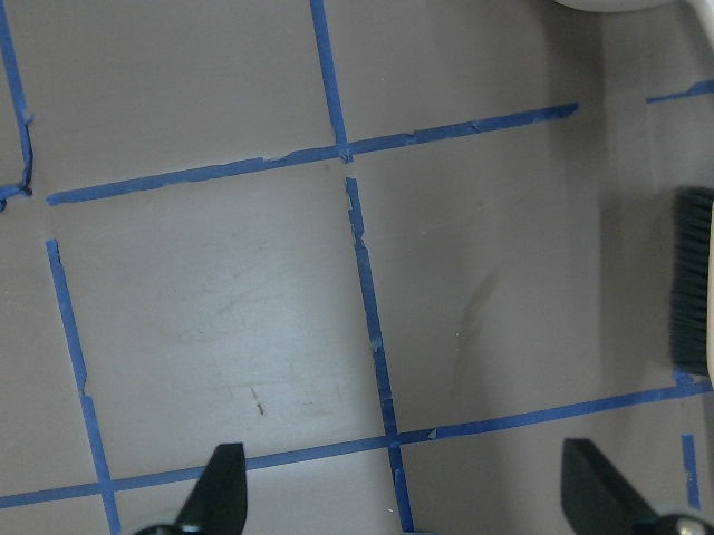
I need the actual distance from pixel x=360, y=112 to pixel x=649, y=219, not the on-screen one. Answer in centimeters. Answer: The distance is about 24.1 cm.
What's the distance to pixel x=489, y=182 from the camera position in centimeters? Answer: 40.3 cm from the camera.
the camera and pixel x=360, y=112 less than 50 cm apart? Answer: Yes
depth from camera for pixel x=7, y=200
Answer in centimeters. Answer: Approximately 40.2 cm.
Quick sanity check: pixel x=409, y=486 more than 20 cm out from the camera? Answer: Yes
